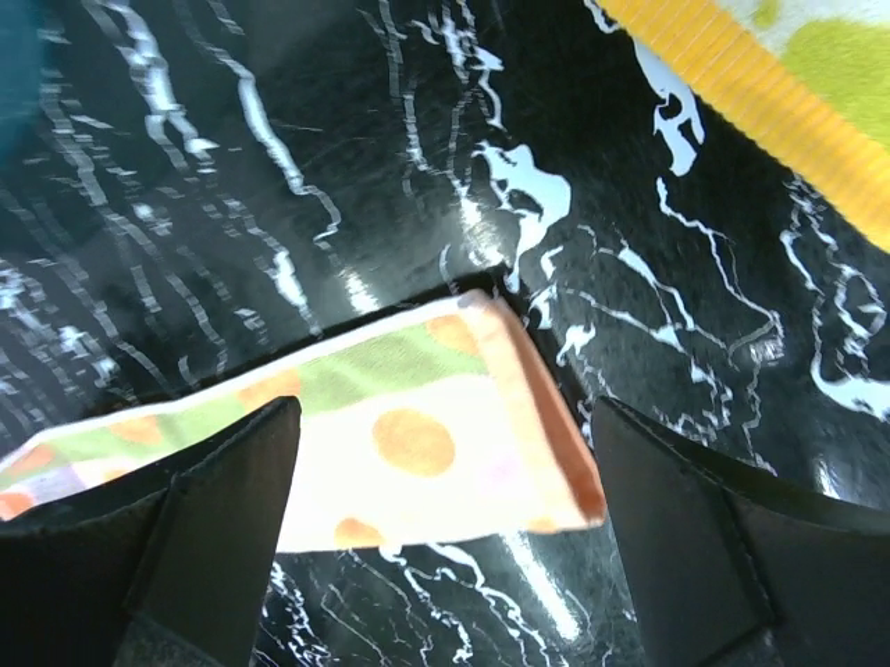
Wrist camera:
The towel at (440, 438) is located 0.126 metres from the end effector's fingertips.
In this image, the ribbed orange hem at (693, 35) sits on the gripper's right.
